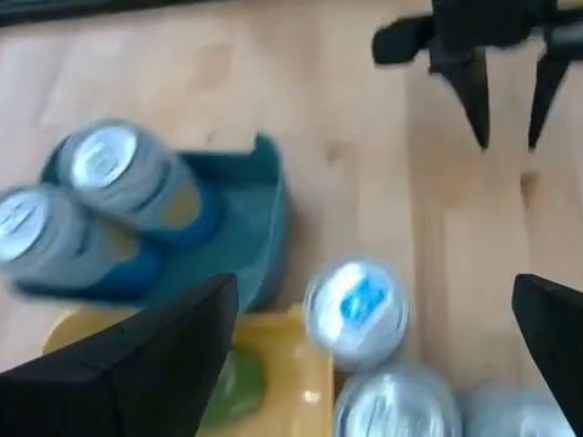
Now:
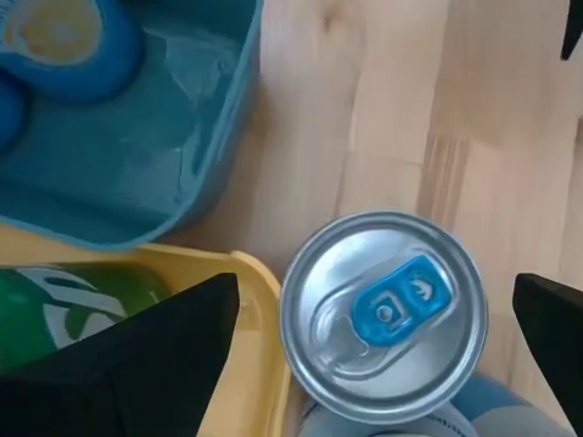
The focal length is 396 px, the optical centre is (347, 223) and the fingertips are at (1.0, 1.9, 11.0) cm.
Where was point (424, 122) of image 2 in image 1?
[407, 207]
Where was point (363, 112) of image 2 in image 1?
[365, 212]
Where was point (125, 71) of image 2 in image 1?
[214, 222]
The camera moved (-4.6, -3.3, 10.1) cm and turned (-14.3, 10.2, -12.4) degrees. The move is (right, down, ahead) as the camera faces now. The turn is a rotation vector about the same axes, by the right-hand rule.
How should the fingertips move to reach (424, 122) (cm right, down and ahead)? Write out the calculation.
In image 1: (407, 207)
Lens distortion: small
With the camera's turn undone = (407, 207) rotated by (14.3, -10.2, 12.4) degrees = (350, 112)
Disparity in x = 350 - 424 = -74 px
Pixels from centre = 350 - 347 = 3 px
Depth = (focal length * move right - pixels from centre * move ahead) / disparity = (396 * (-4.6) - 3 * 10.1) / (-74) = (-1821.6 - 30.3) / (-74) = -1851.9 / (-74) = 25.0 cm
Right of the camera = (x - centre x) * depth / focal length = (424 - 347) * 25.0 / 396 = 4.9 cm
Down from the camera = (y - centre y) * depth / focal length = (122 - 223) * 25.0 / 396 = -6.4 cm
From the fingertips = (right, down, depth) - fingertips = (4.9, -6.4, 25.0) - (1.0, 1.9, 11.0) = (3.9, -8.3, 14.0) cm
Between the fingers? no
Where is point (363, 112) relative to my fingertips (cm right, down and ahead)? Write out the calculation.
In image 1: (365, 212)
Lens distortion: small
With the camera's turn undone = (365, 212) rotated by (14.3, -10.2, 12.4) degrees = (307, 107)
Disparity in x = 307 - 363 = -56 px
Pixels from centre = 307 - 347 = -40 px
Depth = (focal length * move right - pixels from centre * move ahead) / disparity = (396 * (-4.6) - (-40) * 10.1) / (-56) = (-1821.6 - (-404)) / (-56) = -1417.6 / (-56) = 25.3 cm
Right of the camera = (x - centre x) * depth / focal length = (363 - 347) * 25.3 / 396 = 1.0 cm
Down from the camera = (y - centre y) * depth / focal length = (112 - 223) * 25.3 / 396 = -7.1 cm
From the fingertips = (right, down, depth) - fingertips = (1.0, -7.1, 25.3) - (1.0, 1.9, 11.0) = (0.0, -9.0, 14.3) cm
Between the fingers? no
